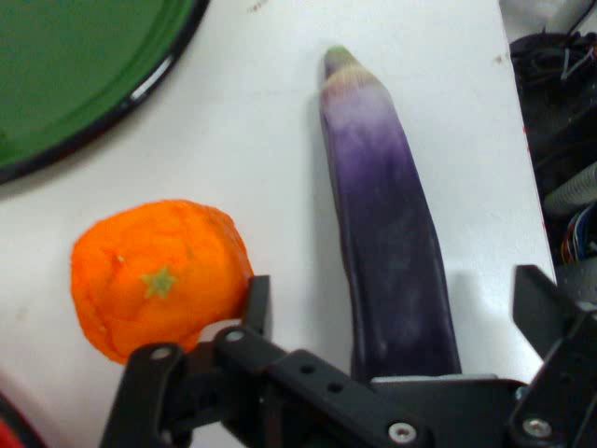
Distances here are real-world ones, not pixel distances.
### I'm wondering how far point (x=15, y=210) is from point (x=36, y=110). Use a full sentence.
A string stretched from point (x=36, y=110) to point (x=15, y=210) would measure 4.1 cm.

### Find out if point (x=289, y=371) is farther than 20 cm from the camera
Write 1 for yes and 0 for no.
0

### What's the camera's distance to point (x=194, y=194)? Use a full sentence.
In this image, the depth of point (x=194, y=194) is roughly 23.0 cm.

